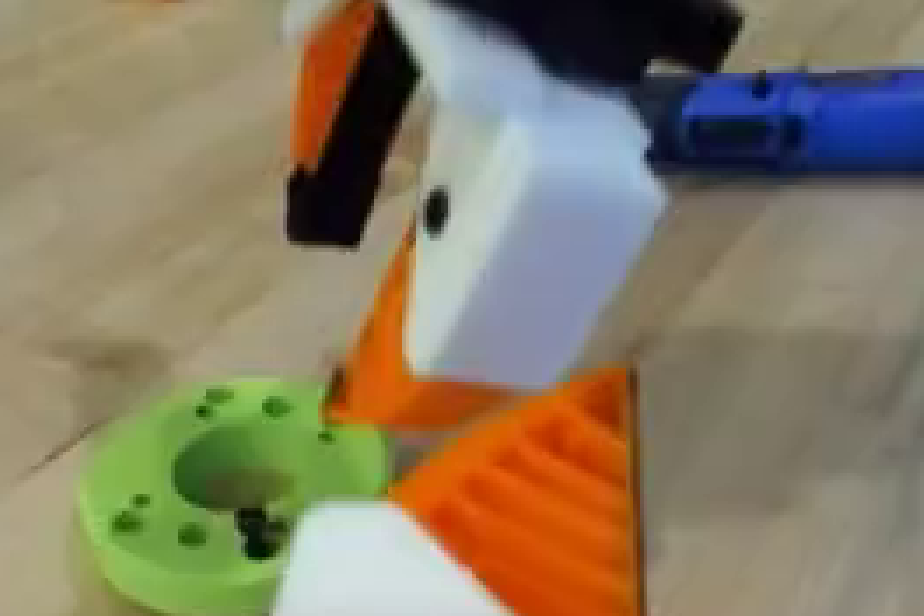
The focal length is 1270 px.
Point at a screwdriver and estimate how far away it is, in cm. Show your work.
Location: (820, 124)
Edge pixels: (834, 71), (834, 173)
Span in pixels = 173 - 71 = 102 px
Real span ~ 4.5 cm
Depth = focal length * real span / span in pixels = 1270 * 4.5 / 102 = 56.0 cm
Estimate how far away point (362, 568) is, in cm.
14.5
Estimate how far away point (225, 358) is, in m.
0.444
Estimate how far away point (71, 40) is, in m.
0.626
